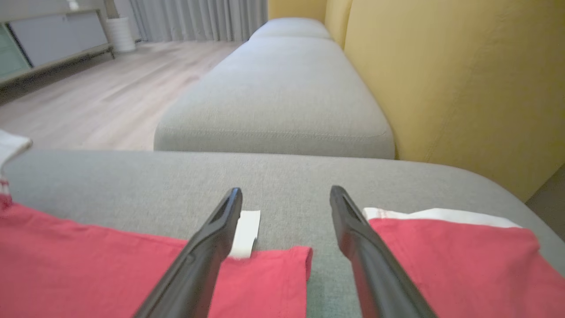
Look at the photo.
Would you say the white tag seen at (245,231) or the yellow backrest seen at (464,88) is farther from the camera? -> The yellow backrest lies farther out.
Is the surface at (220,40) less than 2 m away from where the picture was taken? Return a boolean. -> false
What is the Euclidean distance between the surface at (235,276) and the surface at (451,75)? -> 0.442 m or so.
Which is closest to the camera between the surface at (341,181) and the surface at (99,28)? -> It's the surface at (341,181).
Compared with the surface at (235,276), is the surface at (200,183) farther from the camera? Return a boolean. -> true
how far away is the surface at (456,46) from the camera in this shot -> I'd estimate 0.350 m.
